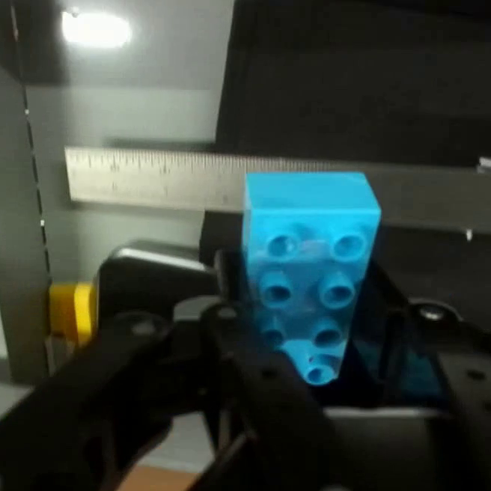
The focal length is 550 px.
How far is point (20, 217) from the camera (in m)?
0.295
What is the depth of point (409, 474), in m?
0.082
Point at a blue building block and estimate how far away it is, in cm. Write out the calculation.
Location: (312, 212)
Edges: (246, 275), (362, 279)
Size in the image = √((362 − 246)² + (279 − 275)²) = 116 px
Real size ≈ 3.1 cm
Depth = focal length × real size / size in the image = 550 × 3.1 / 116 = 14.7 cm
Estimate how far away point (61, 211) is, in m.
0.314
